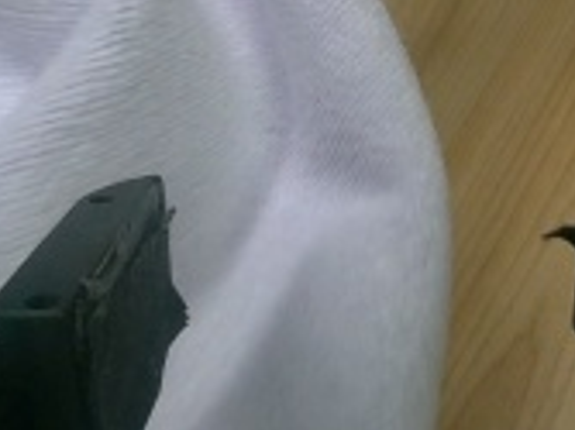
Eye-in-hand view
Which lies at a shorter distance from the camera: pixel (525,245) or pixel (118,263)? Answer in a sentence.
Pixel (118,263) is closest.

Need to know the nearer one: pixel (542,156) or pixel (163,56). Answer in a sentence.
It looks like pixel (163,56) is nearer.

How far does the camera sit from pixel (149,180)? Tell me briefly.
Roughly 9.7 cm.

